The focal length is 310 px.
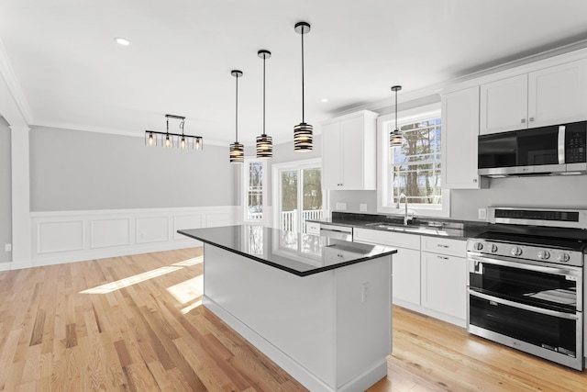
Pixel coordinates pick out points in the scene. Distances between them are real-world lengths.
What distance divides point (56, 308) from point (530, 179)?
5.32 meters

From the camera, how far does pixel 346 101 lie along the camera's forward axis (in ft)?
14.7

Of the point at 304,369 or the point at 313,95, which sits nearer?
the point at 304,369

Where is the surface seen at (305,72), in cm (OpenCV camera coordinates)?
(14, -136, 341)

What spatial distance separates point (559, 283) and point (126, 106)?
5523 mm

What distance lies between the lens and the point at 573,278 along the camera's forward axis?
232cm

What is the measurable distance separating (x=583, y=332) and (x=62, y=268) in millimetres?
6893

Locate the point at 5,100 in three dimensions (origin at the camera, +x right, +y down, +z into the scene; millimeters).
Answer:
(-3603, -1195, 3883)

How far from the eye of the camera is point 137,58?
3053mm

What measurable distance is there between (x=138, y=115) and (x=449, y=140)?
4.70m

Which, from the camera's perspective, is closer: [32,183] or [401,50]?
[401,50]

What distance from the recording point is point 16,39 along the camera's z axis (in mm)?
2666

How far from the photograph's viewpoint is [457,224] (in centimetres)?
361

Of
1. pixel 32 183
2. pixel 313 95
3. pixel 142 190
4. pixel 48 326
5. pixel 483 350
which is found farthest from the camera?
pixel 142 190

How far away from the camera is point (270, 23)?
2.45m

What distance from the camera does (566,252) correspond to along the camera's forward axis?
2.34 m

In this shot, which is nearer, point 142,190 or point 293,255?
point 293,255

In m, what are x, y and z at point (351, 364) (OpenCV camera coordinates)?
(0.39, 1.12, 2.06)

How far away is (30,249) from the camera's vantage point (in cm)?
546

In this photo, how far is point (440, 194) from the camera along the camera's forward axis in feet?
12.7

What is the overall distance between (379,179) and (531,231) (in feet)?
6.17

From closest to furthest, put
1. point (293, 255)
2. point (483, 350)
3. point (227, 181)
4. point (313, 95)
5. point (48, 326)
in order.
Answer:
point (293, 255) < point (483, 350) < point (48, 326) < point (313, 95) < point (227, 181)

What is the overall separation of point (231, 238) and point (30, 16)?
7.56ft
